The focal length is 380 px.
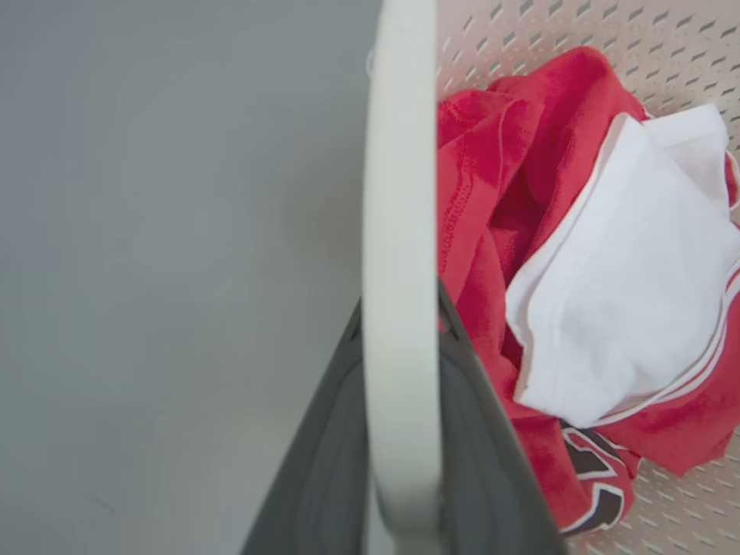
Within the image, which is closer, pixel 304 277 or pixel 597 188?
pixel 597 188

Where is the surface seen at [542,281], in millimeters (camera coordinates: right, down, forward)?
(62, 1, 132)

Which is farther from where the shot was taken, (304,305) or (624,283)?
(304,305)

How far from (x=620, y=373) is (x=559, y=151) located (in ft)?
0.307

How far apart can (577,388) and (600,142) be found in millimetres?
93

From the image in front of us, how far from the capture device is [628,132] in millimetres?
127

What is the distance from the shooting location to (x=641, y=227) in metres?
0.142

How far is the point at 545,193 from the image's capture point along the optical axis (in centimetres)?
13.5

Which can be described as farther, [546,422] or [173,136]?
[173,136]

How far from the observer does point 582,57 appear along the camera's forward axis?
134 mm

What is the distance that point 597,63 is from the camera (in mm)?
133

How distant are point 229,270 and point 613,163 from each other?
0.184 meters

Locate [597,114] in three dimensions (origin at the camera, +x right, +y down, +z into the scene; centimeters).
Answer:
(8.4, -6.1, 13.1)

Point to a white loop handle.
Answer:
[400,154]

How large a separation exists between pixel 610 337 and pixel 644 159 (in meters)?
0.070

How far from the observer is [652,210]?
5.55 inches

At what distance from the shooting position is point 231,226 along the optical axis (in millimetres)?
205

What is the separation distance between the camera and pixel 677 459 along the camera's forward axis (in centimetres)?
16.9
